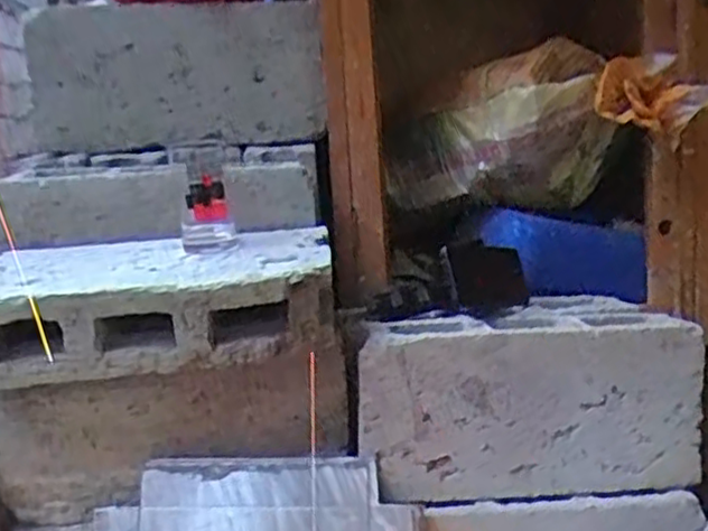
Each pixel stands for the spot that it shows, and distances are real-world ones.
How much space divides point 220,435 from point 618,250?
664 mm

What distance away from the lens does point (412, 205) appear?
1.116 meters

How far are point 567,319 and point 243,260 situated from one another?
1.299 feet

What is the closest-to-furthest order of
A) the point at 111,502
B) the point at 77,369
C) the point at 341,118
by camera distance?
the point at 77,369 → the point at 111,502 → the point at 341,118

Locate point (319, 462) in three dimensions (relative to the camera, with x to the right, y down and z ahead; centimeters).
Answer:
(-3.8, 22.0, 85.5)

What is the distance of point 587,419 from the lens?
858mm

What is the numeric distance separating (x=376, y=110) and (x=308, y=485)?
19.90 inches

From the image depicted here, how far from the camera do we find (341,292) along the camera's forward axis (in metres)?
1.088

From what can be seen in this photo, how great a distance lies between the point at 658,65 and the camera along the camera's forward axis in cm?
102.2

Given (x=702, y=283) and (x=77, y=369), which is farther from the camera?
(x=702, y=283)

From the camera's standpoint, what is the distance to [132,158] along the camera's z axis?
3.483 ft

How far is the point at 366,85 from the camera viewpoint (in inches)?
41.10

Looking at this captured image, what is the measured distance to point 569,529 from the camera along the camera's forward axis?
2.828ft

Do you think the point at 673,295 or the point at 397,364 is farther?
the point at 673,295

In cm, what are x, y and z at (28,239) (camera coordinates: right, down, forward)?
(-39.4, -3.2, 95.1)

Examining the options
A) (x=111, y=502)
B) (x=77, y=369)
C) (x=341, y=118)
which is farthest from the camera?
(x=341, y=118)

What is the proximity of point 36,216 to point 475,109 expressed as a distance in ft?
1.942

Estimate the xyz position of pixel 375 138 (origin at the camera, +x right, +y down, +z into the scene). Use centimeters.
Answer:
(3.0, -17.4, 104.2)

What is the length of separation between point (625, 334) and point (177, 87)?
0.625 m

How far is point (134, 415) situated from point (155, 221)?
0.787 feet

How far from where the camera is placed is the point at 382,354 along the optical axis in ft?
2.755

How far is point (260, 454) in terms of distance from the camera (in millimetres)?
880

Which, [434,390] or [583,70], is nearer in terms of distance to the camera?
[434,390]
